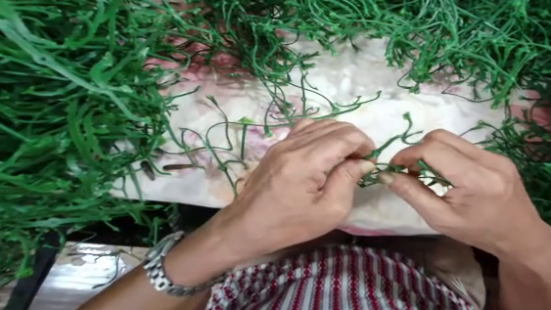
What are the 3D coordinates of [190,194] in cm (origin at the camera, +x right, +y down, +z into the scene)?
(-6.8, 4.1, 29.5)

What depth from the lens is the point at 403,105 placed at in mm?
290

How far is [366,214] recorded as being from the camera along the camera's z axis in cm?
27.2

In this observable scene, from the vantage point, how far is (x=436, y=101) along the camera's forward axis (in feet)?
0.93

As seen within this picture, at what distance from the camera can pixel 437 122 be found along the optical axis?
0.928 feet

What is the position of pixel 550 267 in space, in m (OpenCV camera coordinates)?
(0.172, 0.095, 0.178)

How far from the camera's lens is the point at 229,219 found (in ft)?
0.65

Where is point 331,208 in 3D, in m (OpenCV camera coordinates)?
(0.031, 0.036, 0.168)

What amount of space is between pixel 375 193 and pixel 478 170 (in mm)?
118

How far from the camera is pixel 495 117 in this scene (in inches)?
10.62

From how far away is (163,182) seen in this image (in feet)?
0.97

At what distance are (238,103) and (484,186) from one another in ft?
0.75

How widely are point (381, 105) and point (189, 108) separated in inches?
7.29

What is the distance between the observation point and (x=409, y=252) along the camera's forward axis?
1.393 ft

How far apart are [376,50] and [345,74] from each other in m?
0.05

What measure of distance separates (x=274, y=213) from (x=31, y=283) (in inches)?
22.81

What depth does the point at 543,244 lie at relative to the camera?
0.17m

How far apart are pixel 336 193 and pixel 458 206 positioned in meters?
0.08

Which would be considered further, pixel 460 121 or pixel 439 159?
pixel 460 121
